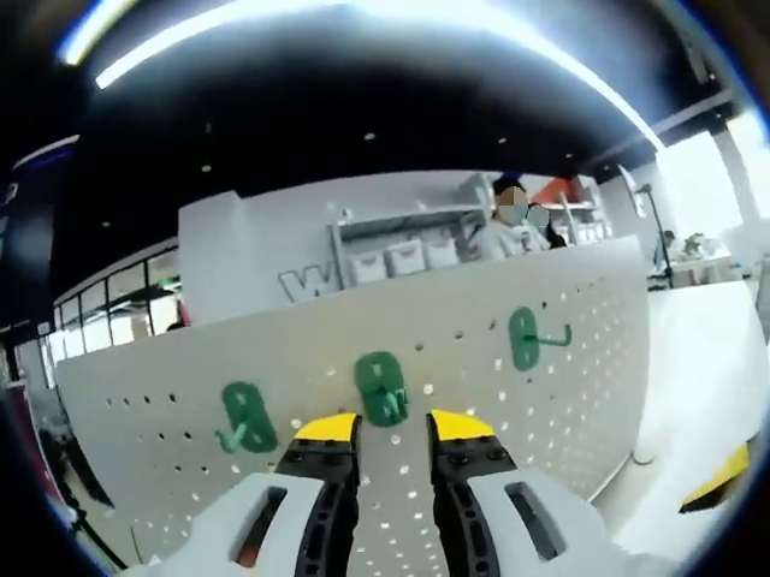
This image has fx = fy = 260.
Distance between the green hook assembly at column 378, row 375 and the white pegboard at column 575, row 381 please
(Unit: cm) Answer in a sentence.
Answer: The green hook assembly at column 378, row 375 and the white pegboard at column 575, row 381 sit about 17.8 cm from each other.
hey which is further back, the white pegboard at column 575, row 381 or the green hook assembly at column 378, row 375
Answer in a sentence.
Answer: Between the white pegboard at column 575, row 381 and the green hook assembly at column 378, row 375, the object deeper in the scene is the white pegboard.
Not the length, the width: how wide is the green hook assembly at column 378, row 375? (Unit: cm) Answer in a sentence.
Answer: The true width of the green hook assembly at column 378, row 375 is 2.4 cm.
